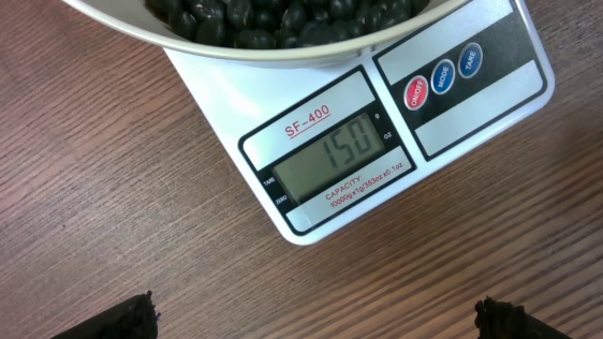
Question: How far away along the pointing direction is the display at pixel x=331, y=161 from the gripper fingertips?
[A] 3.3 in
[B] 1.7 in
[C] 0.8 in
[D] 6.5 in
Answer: A

